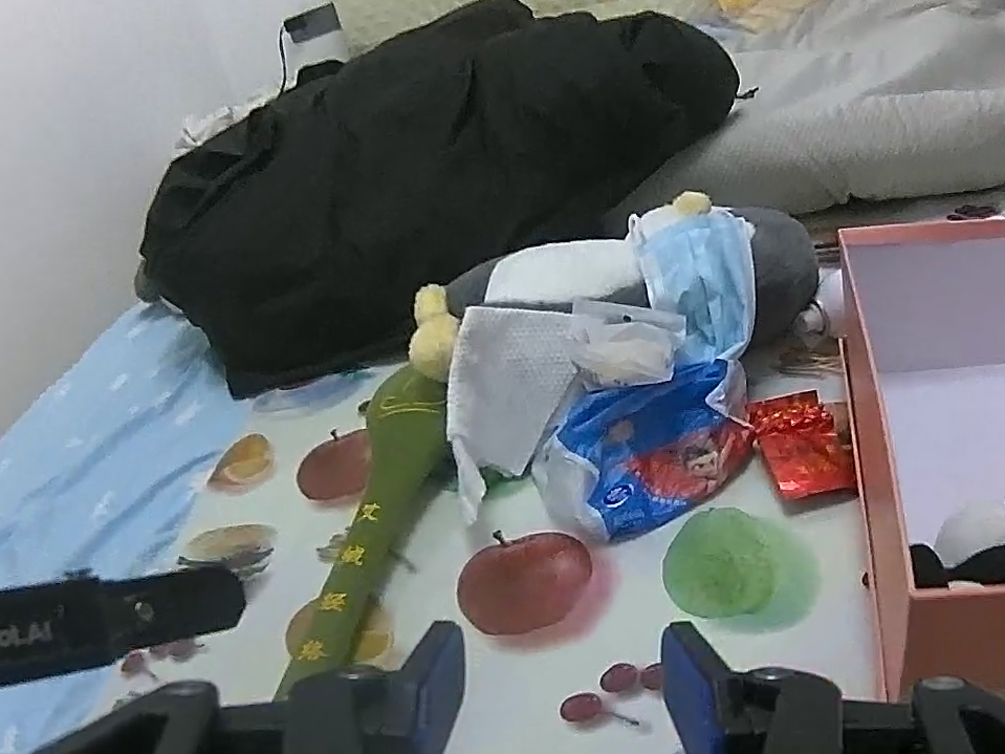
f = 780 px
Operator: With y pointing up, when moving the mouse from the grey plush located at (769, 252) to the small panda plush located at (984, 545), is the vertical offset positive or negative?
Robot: Negative
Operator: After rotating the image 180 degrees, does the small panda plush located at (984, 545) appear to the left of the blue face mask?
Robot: Yes
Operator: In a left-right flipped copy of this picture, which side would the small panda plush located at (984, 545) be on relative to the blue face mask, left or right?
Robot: Left
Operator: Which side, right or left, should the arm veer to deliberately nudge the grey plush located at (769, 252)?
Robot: Right
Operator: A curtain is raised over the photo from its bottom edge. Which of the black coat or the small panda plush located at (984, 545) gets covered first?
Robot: The small panda plush
